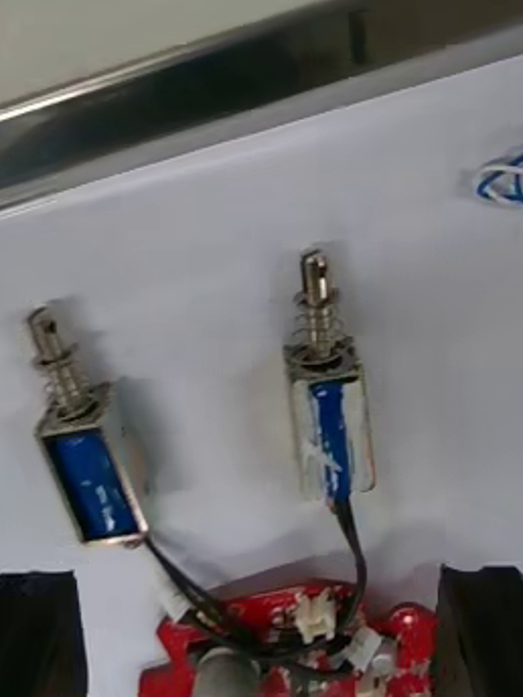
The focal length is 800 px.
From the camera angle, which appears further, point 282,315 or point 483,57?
point 282,315

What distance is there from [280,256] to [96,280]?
0.121 ft

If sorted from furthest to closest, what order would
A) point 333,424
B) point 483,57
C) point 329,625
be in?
point 329,625, point 333,424, point 483,57

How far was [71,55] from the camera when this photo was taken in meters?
0.139

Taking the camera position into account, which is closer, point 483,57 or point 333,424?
point 483,57

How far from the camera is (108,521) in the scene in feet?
0.556

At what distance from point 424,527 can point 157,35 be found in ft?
0.422

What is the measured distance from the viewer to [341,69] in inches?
4.51

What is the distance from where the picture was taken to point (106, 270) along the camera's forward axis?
0.517ft

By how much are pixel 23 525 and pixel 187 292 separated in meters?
0.068

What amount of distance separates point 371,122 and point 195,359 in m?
0.061

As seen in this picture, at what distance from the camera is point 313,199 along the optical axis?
154 millimetres

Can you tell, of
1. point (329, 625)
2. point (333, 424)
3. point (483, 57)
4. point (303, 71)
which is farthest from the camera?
point (329, 625)

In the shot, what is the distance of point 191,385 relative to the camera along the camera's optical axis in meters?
0.173

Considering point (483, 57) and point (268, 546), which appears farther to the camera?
point (268, 546)

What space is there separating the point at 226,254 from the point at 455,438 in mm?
70

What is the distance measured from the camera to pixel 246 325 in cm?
16.7

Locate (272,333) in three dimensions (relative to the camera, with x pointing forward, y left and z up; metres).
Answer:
(0.168, -0.002, 0.003)

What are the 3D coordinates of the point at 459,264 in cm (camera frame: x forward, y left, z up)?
(16.4, -4.1, 1.7)

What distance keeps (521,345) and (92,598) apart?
4.56 inches

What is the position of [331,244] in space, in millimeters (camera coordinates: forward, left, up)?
(160, -14, 21)

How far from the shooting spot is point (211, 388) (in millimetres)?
173

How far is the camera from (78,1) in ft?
0.441
